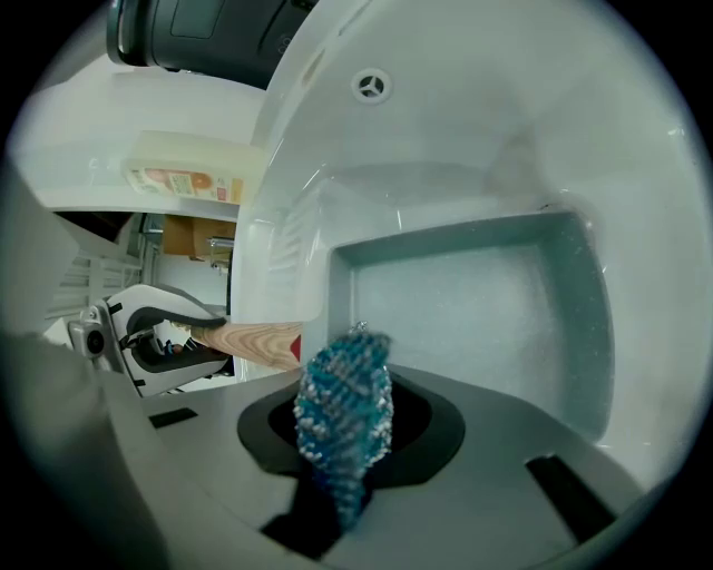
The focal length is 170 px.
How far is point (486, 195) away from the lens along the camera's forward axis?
109 millimetres

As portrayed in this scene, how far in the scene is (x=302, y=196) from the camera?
0.203 m

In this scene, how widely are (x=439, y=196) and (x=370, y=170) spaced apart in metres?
0.067

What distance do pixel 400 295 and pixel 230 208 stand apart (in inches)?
52.74

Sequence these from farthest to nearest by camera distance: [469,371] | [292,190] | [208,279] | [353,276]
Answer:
[208,279] > [292,190] > [353,276] > [469,371]

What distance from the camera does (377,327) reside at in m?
0.139

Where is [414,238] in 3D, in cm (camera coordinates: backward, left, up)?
(-11.8, -4.3, 3.3)

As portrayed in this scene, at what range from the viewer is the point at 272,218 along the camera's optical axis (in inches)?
10.60

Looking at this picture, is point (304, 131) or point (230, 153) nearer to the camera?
point (304, 131)

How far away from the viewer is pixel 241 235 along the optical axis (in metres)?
0.292

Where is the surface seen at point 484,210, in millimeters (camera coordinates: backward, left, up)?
(-114, -106, 60)

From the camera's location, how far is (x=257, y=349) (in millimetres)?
127

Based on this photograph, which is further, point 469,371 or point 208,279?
point 208,279

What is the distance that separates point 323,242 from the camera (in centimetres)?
16.6

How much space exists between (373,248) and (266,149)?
9.21 inches

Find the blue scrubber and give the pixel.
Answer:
[347,406]

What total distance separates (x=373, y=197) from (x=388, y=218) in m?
0.027

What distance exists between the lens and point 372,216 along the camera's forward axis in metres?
0.160
